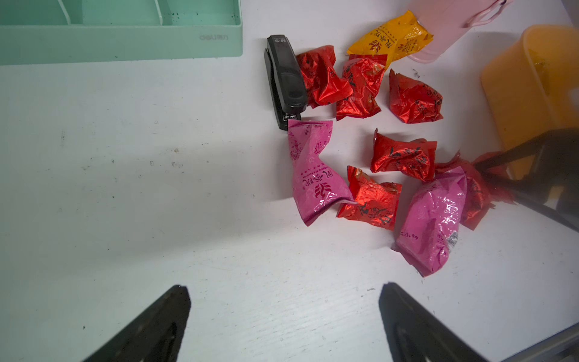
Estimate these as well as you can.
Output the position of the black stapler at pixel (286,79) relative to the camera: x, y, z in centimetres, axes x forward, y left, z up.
(22.5, 0.0, 10.2)

